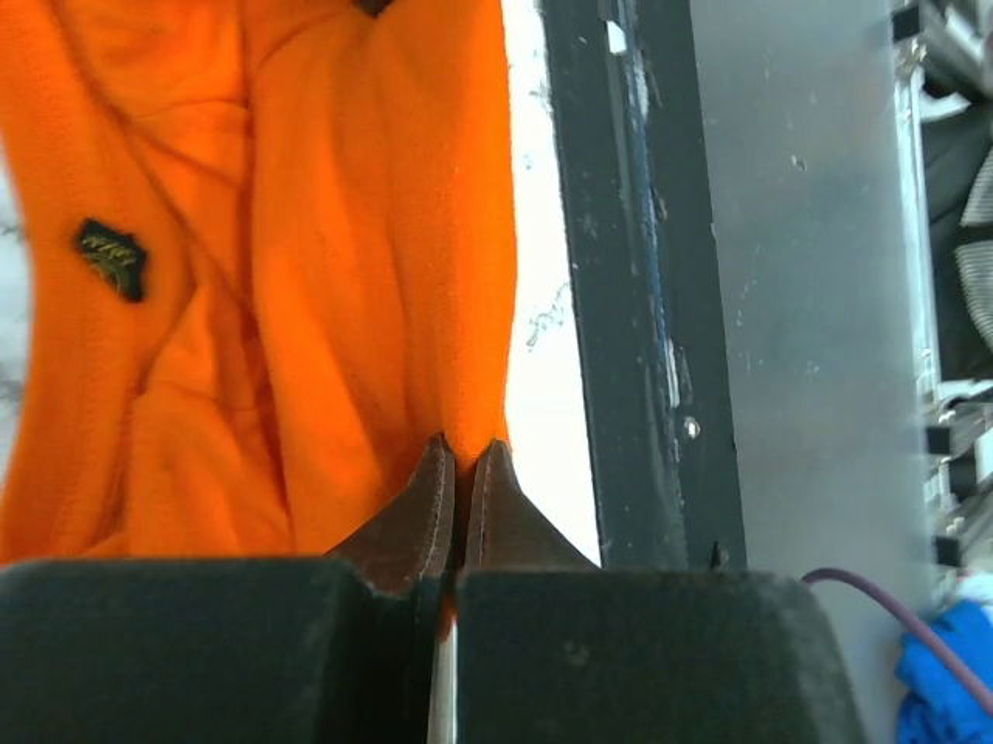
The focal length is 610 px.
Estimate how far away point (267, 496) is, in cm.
16.0
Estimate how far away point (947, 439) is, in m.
0.613
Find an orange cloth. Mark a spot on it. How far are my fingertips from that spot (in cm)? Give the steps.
Where the fingertips would meet: at (474, 456), depth ~ 14.9 cm
Orange cloth: at (301, 155), depth ~ 14.9 cm
Forward = object depth - fingertip depth = 14.9 - 14.9 = 0.0 cm
Right of the fingertips ~ -4.3 cm
Down from the fingertips ~ -7.4 cm
Distance = sqrt(forward**2 + right**2 + down**2) = sqrt(0.0**2 + (-4.3)**2 + (-7.4)**2) = 8.6 cm
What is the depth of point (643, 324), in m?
0.309
